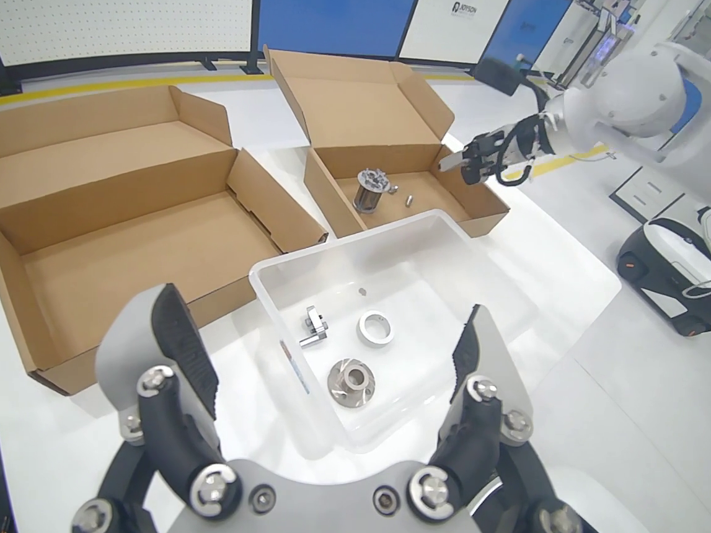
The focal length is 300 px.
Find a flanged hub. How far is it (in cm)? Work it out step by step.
Location: (353, 382)
Endpoints: (329, 372), (373, 394)
Apparent size = √((373 - 329)² + (394 - 372)²) = 49 px
Real size ≈ 5.8 cm
Depth = focal length × real size / apparent size = 300 × 5.8 / 49 = 35.5 cm
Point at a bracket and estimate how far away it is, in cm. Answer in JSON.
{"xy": [314, 329], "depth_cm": 36.9}
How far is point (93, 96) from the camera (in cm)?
44.6
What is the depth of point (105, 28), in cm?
138.3
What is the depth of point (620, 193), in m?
2.350
